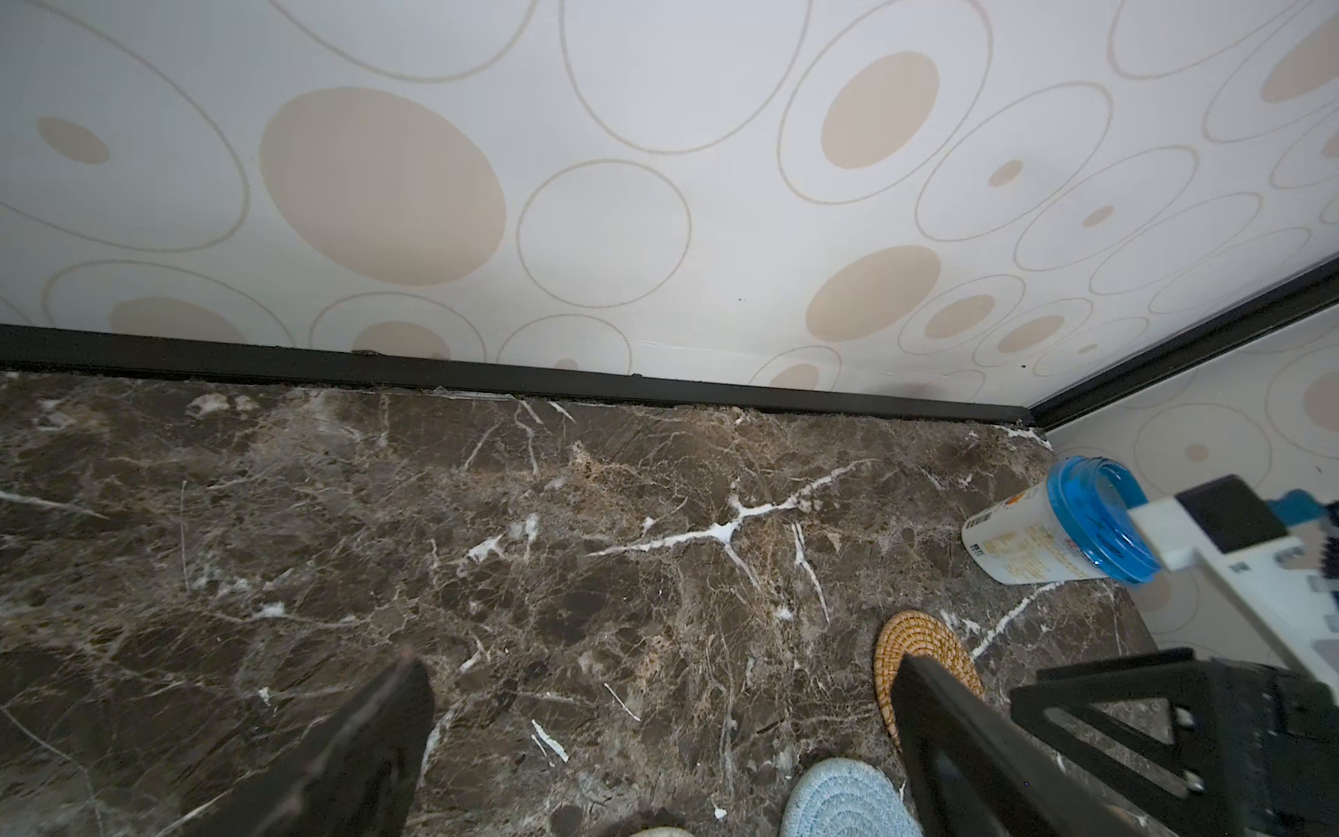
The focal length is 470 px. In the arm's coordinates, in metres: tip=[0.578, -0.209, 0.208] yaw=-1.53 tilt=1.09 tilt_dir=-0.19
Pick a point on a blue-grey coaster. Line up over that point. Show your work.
Blue-grey coaster: at (844, 797)
Where the gripper would land: (518, 717)
Error right in the image ≈ 0.200 m
Error up in the image ≈ -0.037 m
Image right, in the arm's axes = (cos(yaw), sin(yaw)) = (cos(-1.53), sin(-1.53)) = (0.041, -0.999)
Image up, in the arm's axes = (-sin(yaw), cos(yaw)) = (0.999, 0.041)
Move = error right · image right + error up · image up = 0.200 · (0.041, -0.999) + (-0.037) · (0.999, 0.041) = (-0.029, -0.201) m
New position = tip + move = (0.578, -0.209) + (-0.029, -0.201) = (0.549, -0.410) m
Length of the move = √((-0.029)² + (-0.201)²) = 0.203 m
Lined up already (within 0.02 m)? 0.203 ≥ 0.02, so no
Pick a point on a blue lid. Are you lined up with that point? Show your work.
Blue lid: at (1095, 489)
Where the gripper would land: (518, 717)
Error right in the image ≈ 0.381 m
Error up in the image ≈ 0.137 m
Image right, in the arm's axes = (cos(yaw), sin(yaw)) = (cos(-1.53), sin(-1.53)) = (0.041, -0.999)
Image up, in the arm's axes = (-sin(yaw), cos(yaw)) = (0.999, 0.041)
Move = error right · image right + error up · image up = 0.381 · (0.041, -0.999) + 0.137 · (0.999, 0.041) = (0.152, -0.375) m
New position = tip + move = (0.578, -0.209) + (0.152, -0.375) = (0.730, -0.584) m
Length of the move = √(0.152² + (-0.375)²) = 0.405 m
Lined up (within 0.02 m)? 0.405 ≥ 0.02, so no
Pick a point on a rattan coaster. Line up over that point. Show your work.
Rattan coaster: at (913, 632)
Where the gripper would land: (518, 717)
Error right in the image ≈ 0.292 m
Error up in the image ≈ 0.056 m
Image right, in the arm's axes = (cos(yaw), sin(yaw)) = (cos(-1.53), sin(-1.53)) = (0.041, -0.999)
Image up, in the arm's axes = (-sin(yaw), cos(yaw)) = (0.999, 0.041)
Move = error right · image right + error up · image up = 0.292 · (0.041, -0.999) + 0.056 · (0.999, 0.041) = (0.068, -0.289) m
New position = tip + move = (0.578, -0.209) + (0.068, -0.289) = (0.646, -0.498) m
Length of the move = √(0.068² + (-0.289)²) = 0.297 m
Lined up already (within 0.02 m)? 0.297 ≥ 0.02, so no
